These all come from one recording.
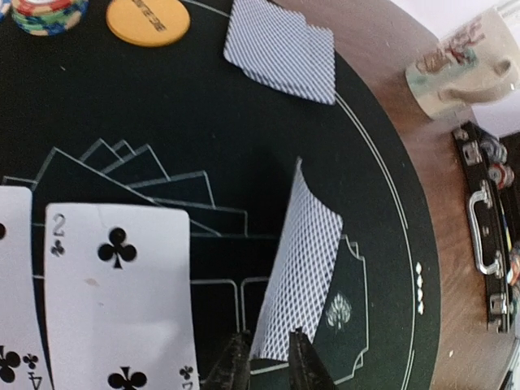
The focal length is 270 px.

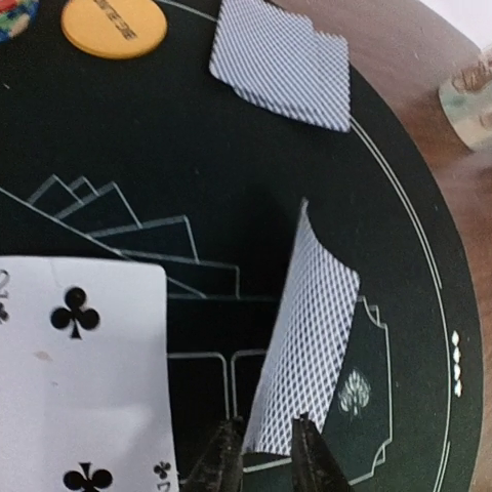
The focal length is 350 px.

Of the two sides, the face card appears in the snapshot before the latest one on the left.
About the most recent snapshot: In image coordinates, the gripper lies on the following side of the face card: right.
